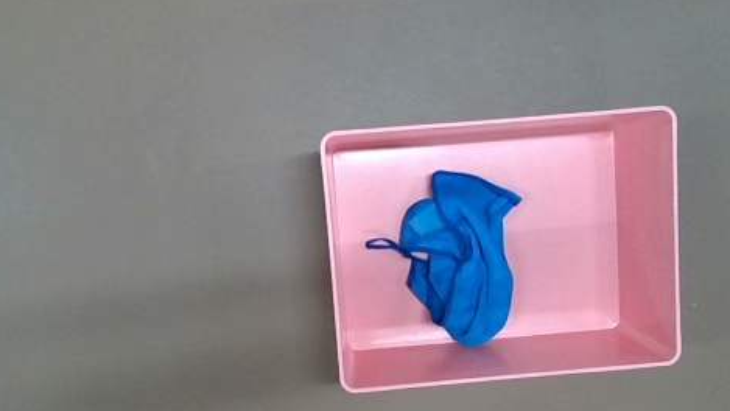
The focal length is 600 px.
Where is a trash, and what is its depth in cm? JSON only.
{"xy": [463, 259], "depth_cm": 61.2}
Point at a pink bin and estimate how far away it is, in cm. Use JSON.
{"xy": [350, 259], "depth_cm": 64.6}
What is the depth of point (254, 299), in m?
0.651
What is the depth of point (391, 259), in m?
0.646
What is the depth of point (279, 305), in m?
0.652
